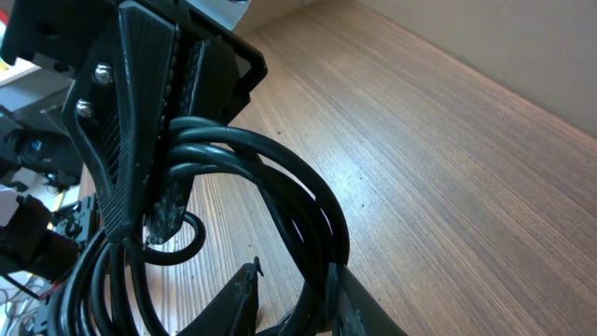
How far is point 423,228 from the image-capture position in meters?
0.384

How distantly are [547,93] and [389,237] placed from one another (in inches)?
12.38

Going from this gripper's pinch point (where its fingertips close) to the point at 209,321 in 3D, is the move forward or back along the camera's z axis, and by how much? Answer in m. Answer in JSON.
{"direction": "back", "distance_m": 0.035}

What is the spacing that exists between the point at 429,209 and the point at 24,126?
246.2 cm

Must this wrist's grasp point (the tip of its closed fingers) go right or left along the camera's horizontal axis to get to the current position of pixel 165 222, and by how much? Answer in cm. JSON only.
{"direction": "left", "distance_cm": 4.3}

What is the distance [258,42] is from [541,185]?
27.71 inches

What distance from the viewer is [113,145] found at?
11.2 centimetres

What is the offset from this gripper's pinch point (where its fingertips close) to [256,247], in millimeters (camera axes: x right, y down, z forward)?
(-56, 80, 337)

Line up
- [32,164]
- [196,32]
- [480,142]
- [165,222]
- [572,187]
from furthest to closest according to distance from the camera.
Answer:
[32,164], [480,142], [572,187], [196,32], [165,222]

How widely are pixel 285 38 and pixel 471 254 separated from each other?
2.187 ft

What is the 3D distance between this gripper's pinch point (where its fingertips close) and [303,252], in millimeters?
10

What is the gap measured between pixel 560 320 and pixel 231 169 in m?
0.372

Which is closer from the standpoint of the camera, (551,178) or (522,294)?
(522,294)

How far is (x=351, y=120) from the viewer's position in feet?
1.765

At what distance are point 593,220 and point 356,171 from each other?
0.914 feet

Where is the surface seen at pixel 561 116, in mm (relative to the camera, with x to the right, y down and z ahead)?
(379, -73, 427)

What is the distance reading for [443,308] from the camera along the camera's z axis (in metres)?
0.324

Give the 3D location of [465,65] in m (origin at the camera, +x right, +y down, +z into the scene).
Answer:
(0.309, -0.185, 0.546)

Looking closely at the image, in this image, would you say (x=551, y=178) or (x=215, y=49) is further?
(x=551, y=178)

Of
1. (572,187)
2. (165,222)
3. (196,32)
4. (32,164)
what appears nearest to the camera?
(165,222)

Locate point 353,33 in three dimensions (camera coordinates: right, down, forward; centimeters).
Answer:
(13.8, -32.1, 72.1)

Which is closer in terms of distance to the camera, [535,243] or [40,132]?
[535,243]

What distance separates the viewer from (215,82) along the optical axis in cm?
12.3

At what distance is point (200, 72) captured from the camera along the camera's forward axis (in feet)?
0.384

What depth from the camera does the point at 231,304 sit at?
0.218 feet

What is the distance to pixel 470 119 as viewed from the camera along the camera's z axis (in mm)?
469

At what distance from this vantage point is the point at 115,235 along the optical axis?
9.4cm
